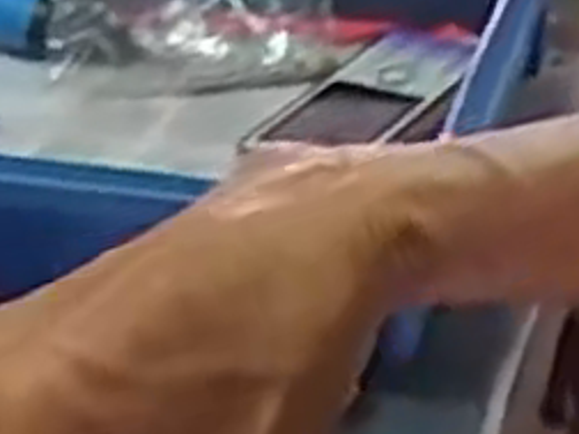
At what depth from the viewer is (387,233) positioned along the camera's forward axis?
26.8 centimetres

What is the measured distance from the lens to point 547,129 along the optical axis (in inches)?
12.60

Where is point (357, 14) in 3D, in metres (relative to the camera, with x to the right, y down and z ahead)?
(0.032, -0.098, 0.723)

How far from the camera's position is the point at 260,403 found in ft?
0.818

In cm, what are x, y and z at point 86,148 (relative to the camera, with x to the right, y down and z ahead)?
(-9.1, -3.1, 65.7)

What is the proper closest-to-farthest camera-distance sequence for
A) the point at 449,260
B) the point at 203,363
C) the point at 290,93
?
the point at 203,363, the point at 449,260, the point at 290,93

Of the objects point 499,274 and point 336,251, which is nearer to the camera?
point 336,251

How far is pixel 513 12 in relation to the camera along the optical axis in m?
0.557

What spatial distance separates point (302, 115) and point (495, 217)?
34.1 cm

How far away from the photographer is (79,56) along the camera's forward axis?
2.322ft

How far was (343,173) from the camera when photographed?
0.285 metres

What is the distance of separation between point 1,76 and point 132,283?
0.492m

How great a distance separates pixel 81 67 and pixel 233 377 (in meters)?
0.491

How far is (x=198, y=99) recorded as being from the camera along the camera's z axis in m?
0.691

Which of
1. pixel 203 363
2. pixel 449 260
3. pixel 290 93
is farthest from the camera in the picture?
pixel 290 93

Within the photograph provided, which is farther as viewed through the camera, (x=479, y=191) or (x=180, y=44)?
(x=180, y=44)

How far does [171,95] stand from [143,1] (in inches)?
1.86

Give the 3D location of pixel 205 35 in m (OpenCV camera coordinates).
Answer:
(-0.041, -0.088, 0.714)

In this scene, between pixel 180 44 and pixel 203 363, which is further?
pixel 180 44

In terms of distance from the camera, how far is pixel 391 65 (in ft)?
2.179

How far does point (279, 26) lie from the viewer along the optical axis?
713mm

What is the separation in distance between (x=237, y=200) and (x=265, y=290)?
0.073ft

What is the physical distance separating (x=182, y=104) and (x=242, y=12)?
5.9 centimetres
